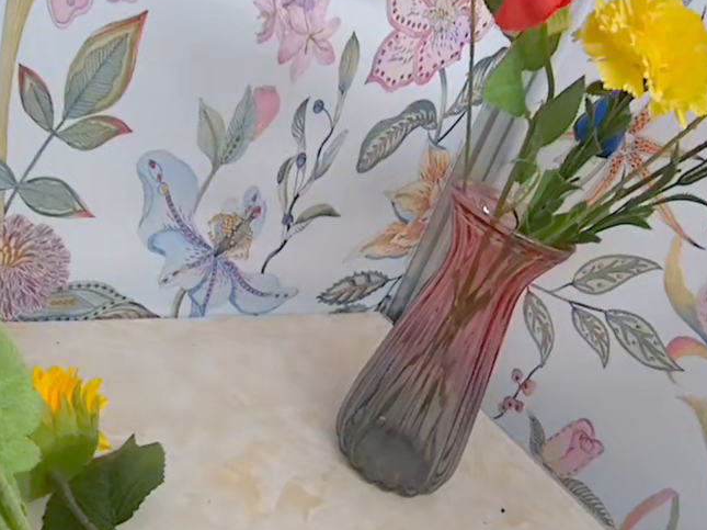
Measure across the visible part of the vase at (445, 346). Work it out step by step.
Actual span ≈ 20.5 cm
Edges: (374, 483), (507, 227)
Span in the image = √((507 − 374)² + (483 − 227)²) = 288 px
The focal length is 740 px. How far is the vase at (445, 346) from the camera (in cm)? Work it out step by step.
Depth = focal length × actual span / span in the image = 740 × 20.5 / 288 = 52.7 cm
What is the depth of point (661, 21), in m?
0.360
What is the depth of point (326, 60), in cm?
62.9
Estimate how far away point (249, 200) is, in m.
0.656
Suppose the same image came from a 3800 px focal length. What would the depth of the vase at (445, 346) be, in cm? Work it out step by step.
Depth = focal length × actual span / span in the image = 3800 × 20.5 / 288 = 270.5 cm
